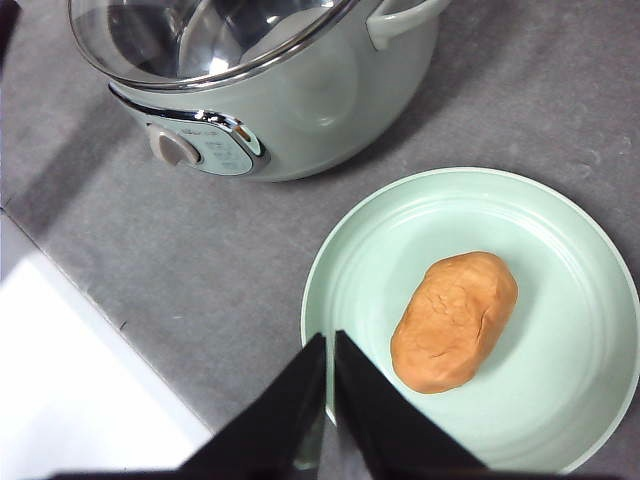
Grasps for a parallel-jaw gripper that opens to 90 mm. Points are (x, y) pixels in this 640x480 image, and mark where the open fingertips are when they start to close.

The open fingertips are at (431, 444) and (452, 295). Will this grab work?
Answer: No

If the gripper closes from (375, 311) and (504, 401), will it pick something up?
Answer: Yes

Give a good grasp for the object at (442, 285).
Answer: [[401, 294], [514, 355]]

